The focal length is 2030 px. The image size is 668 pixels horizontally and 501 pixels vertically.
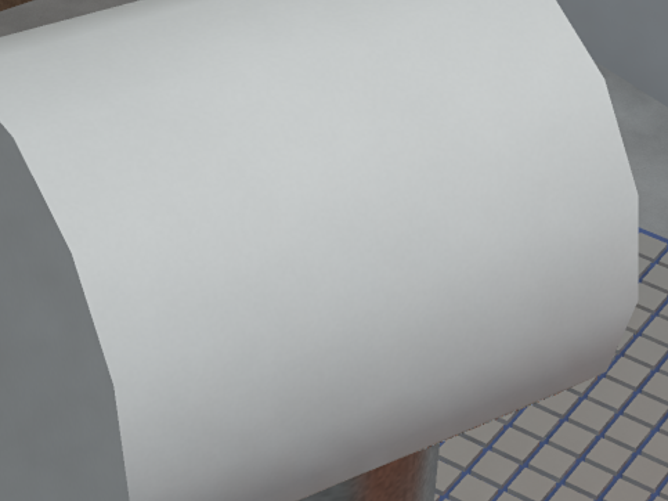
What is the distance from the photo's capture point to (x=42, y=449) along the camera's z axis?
306 mm

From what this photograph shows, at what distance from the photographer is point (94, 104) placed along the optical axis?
0.283 m

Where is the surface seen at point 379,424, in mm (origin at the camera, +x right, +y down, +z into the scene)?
(7, 26, 303)

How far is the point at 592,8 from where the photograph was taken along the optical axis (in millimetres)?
1202

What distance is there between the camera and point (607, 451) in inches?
36.26

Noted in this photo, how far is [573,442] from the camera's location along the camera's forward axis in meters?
0.925

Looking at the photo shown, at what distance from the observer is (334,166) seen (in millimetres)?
288

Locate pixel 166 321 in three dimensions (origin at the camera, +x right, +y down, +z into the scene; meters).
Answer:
(-0.023, 0.010, 0.275)

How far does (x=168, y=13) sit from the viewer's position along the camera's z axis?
30.3 centimetres

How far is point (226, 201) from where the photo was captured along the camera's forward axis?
280 millimetres

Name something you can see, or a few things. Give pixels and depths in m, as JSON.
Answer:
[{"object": "keyboard", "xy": [638, 433], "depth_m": 0.932}]
